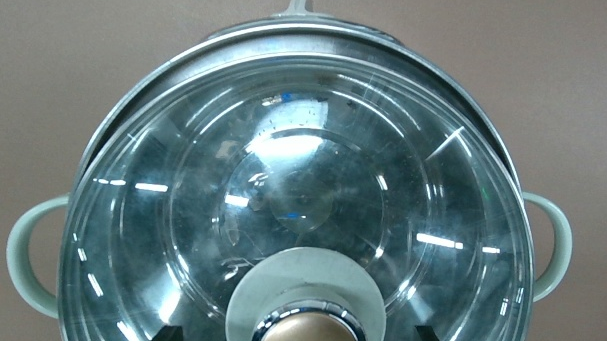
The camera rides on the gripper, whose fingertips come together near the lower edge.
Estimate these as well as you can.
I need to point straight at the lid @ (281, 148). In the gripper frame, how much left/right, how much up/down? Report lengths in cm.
Left: 1.1 centimetres, up: 7.9 centimetres

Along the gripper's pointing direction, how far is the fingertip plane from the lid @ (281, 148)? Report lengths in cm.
4.2 centimetres

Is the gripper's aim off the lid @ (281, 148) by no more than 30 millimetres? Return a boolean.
False

